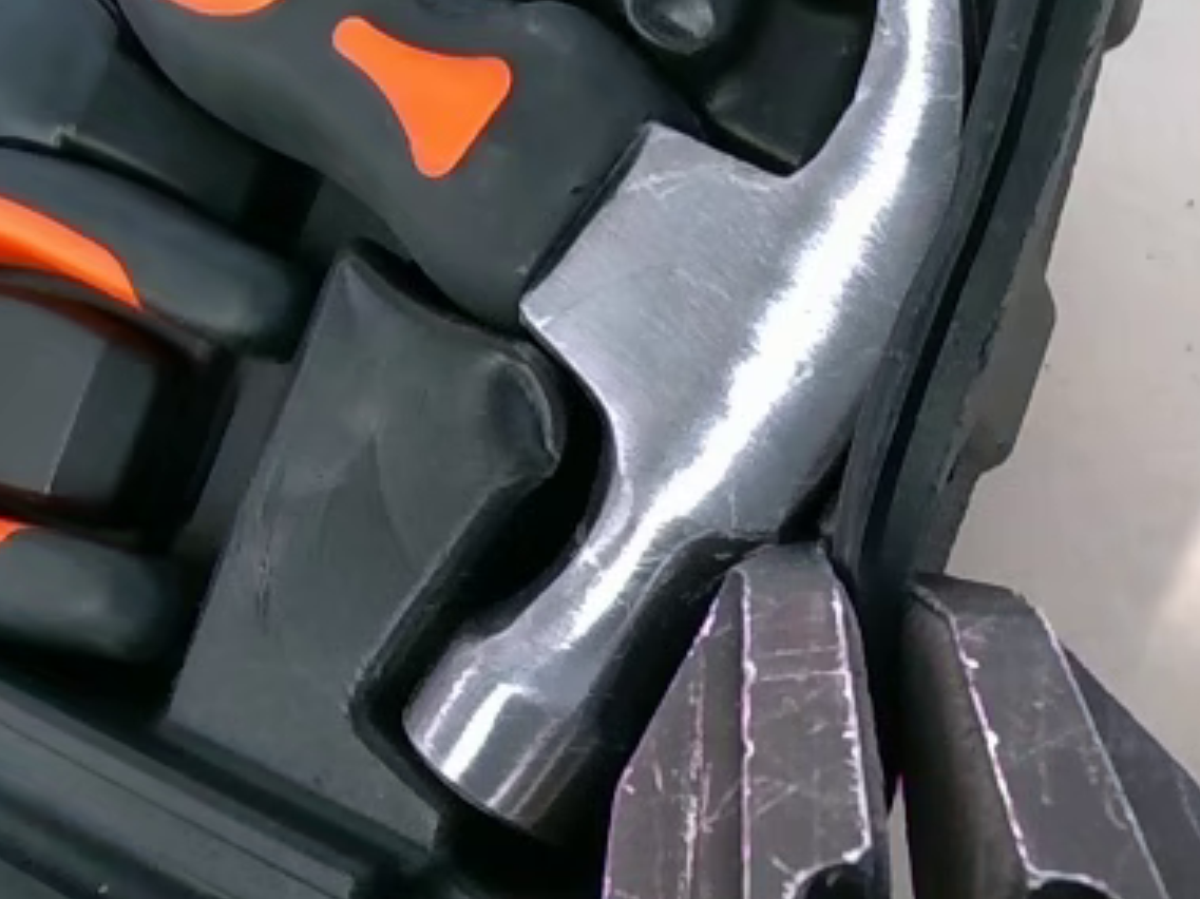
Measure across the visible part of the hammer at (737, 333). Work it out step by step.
Physical size ≈ 2.7 cm
Edge pixels: (587, 227), (854, 415)
Size in pixels = √((854 - 587)² + (415 - 227)²) = 327 px
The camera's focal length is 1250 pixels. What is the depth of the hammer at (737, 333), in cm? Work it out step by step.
Depth = focal length × physical size / size in pixels = 1250 × 2.7 / 327 = 10.3 cm
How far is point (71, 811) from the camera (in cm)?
10.6
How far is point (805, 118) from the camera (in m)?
0.104
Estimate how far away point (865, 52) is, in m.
0.101
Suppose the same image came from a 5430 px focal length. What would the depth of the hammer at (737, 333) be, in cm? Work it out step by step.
Depth = focal length × physical size / size in pixels = 5430 × 2.7 / 327 = 44.8 cm
